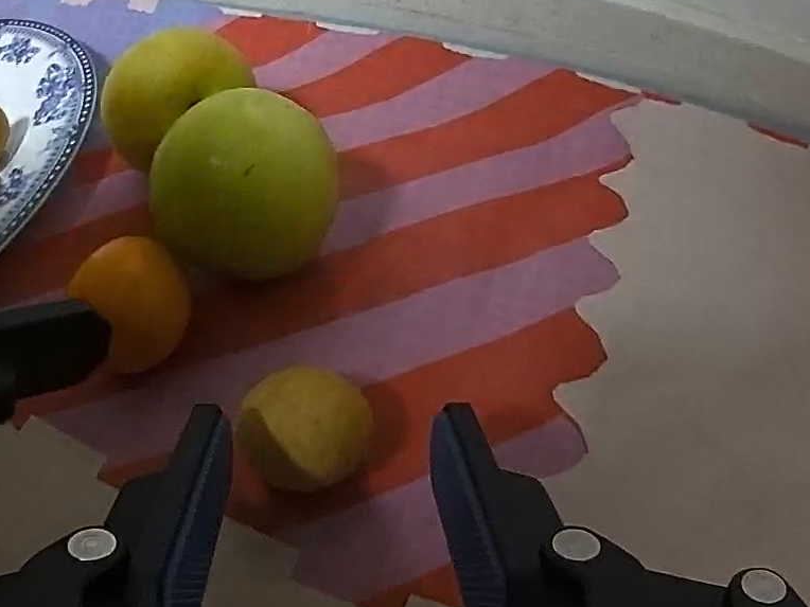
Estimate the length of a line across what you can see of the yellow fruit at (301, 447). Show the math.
Physical size ≈ 2.7 cm
Endpoints: (295, 493), (314, 368)
Size in pixels = sqrt((314 - 295)^2 + (493 - 368)^2) = 126 px
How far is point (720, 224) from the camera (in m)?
0.182
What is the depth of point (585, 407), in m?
0.147
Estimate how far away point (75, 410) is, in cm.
15.4
